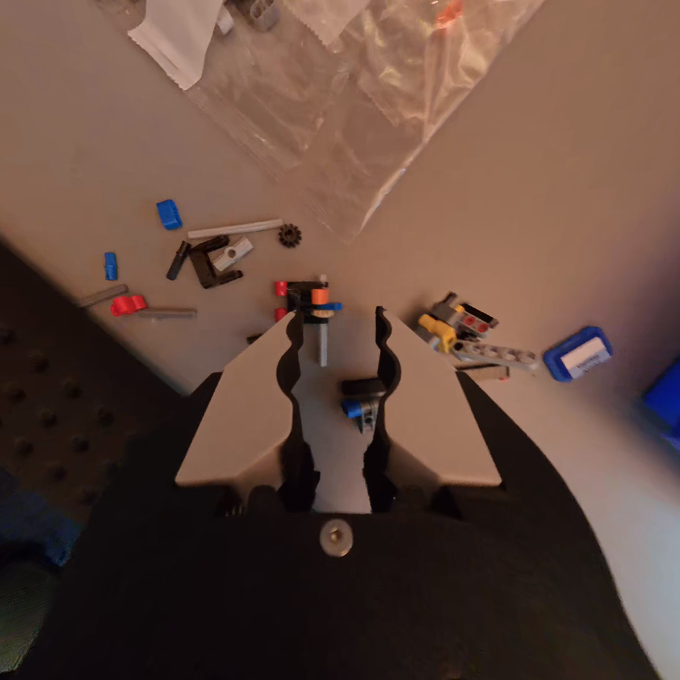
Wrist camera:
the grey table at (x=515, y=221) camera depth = 0.170 m
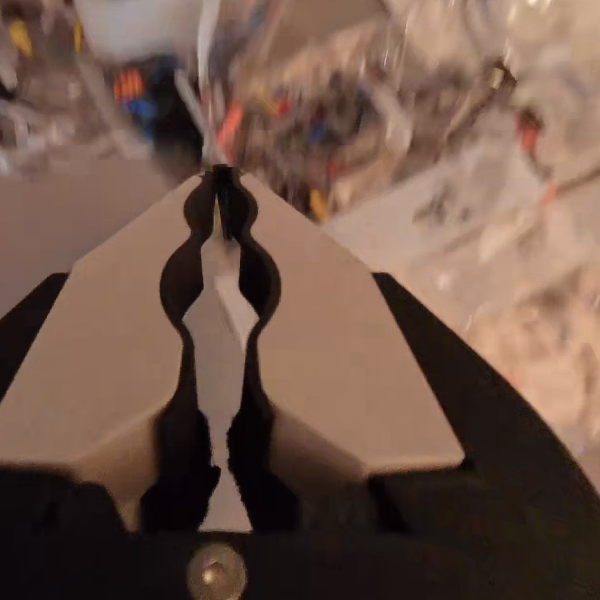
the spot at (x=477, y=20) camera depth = 0.341 m
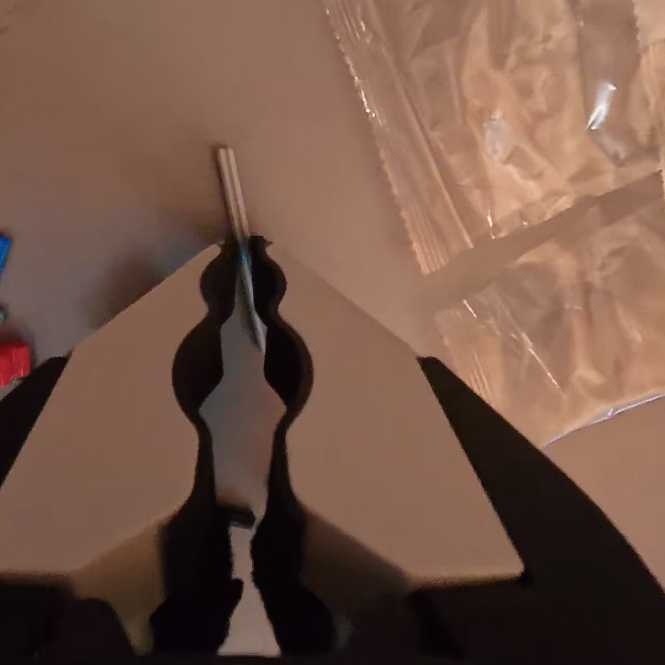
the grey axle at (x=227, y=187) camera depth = 0.143 m
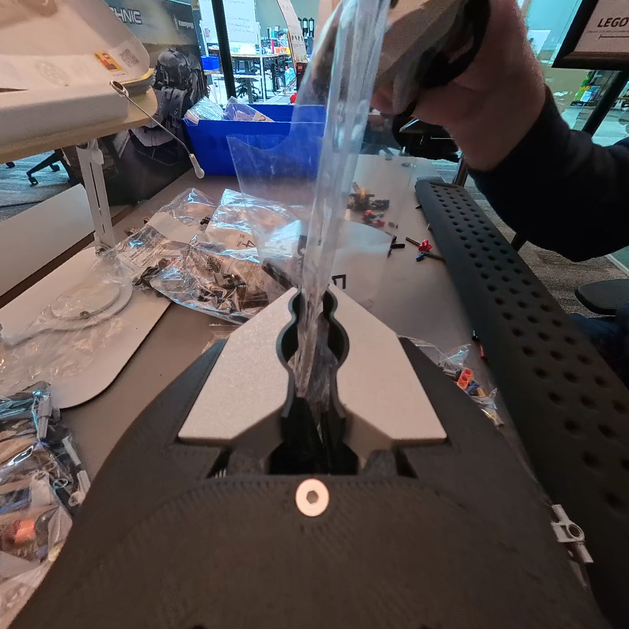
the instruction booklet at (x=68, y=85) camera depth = 0.199 m
